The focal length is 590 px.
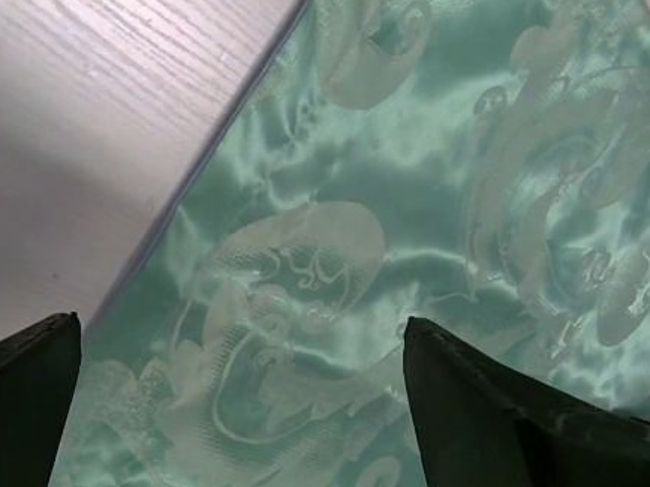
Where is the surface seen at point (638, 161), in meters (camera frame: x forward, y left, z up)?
(0.413, -0.206, 0.054)

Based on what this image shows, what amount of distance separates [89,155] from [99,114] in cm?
1.7

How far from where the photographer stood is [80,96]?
0.22 m

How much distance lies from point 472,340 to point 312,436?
12.2 cm

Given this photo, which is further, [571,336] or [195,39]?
[571,336]

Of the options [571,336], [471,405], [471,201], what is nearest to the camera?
[471,405]

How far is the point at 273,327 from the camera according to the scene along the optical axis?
30.4 centimetres

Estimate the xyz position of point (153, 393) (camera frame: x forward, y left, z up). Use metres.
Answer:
(0.283, 0.085, -0.074)

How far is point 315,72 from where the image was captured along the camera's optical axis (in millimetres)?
270

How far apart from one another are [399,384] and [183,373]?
0.469ft

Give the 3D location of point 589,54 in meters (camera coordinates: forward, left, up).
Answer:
(0.356, -0.150, 0.108)

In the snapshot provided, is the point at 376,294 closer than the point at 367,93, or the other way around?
the point at 367,93

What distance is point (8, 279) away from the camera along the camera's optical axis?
0.761ft

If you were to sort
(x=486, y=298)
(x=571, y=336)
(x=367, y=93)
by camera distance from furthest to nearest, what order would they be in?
(x=571, y=336), (x=486, y=298), (x=367, y=93)

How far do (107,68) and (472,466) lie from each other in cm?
19.7

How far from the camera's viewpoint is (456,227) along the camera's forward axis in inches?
13.69

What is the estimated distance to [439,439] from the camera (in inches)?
4.80

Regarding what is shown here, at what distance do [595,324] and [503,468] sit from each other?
40.4 centimetres

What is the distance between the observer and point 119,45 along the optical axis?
225 millimetres

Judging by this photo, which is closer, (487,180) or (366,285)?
(366,285)

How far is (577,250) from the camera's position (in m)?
0.41

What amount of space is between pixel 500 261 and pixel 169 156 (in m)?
0.22

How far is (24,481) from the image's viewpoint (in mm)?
109
